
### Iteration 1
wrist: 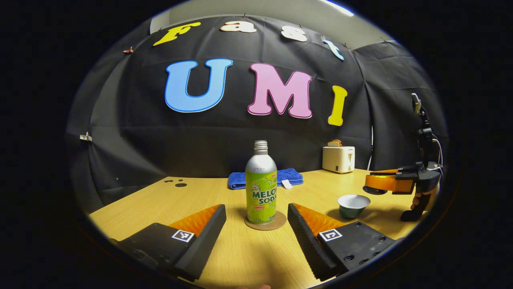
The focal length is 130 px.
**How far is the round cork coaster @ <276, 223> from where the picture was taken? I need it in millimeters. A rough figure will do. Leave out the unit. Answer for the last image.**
221

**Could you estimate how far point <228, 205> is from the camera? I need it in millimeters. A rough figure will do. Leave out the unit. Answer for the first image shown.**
319


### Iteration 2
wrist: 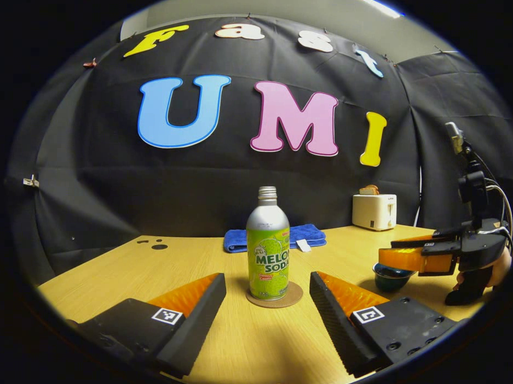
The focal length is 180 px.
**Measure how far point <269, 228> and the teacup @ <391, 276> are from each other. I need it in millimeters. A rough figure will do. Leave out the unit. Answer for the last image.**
205

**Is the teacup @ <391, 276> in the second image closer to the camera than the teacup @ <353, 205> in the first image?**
Yes

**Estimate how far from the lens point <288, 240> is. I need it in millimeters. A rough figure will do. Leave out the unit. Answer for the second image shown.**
212

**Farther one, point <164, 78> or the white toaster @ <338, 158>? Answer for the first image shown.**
white toaster @ <338, 158>

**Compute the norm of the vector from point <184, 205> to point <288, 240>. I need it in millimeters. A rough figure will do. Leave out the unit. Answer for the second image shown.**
429

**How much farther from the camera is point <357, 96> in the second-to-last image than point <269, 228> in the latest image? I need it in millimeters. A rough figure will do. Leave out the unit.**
474

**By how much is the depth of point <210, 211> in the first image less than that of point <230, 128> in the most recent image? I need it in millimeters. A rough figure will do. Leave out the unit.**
406

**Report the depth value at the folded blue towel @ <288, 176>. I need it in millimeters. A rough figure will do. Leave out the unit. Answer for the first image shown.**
545

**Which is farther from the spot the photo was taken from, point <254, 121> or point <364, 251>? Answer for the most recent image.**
point <254, 121>

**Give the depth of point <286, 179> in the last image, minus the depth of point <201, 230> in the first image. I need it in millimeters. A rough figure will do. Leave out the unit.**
524

